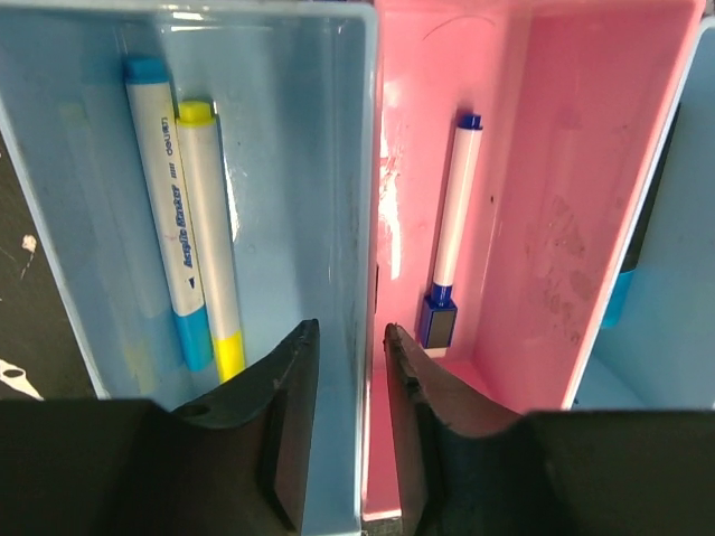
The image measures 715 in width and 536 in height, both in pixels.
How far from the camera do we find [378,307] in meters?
0.203

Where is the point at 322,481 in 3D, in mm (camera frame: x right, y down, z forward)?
(-13, 83, 168)

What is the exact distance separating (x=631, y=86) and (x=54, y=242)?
6.22 inches

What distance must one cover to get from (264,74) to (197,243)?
6.9 cm

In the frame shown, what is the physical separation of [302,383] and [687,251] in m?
0.169

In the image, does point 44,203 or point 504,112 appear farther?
point 504,112

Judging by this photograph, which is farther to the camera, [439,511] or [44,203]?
[44,203]

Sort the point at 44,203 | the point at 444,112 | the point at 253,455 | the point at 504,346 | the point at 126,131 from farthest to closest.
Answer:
the point at 504,346 → the point at 444,112 → the point at 126,131 → the point at 44,203 → the point at 253,455

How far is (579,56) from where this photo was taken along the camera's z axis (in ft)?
0.447

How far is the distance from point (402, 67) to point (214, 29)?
0.065m

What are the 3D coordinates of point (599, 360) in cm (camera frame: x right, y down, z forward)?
(13.5, 5.2, 24.1)

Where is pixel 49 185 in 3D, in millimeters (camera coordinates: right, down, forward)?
(-77, -21, 108)

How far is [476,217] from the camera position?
19.1 cm

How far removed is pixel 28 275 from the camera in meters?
0.172

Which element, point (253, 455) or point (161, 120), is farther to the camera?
point (161, 120)

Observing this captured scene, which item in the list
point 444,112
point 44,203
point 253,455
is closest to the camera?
point 253,455

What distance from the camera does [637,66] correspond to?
116 millimetres

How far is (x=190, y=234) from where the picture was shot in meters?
0.170

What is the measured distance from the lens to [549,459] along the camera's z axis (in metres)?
0.040

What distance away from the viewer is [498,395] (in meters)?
0.203

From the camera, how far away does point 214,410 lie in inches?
2.83

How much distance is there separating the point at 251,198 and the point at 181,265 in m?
0.039

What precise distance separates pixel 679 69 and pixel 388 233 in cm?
11.0
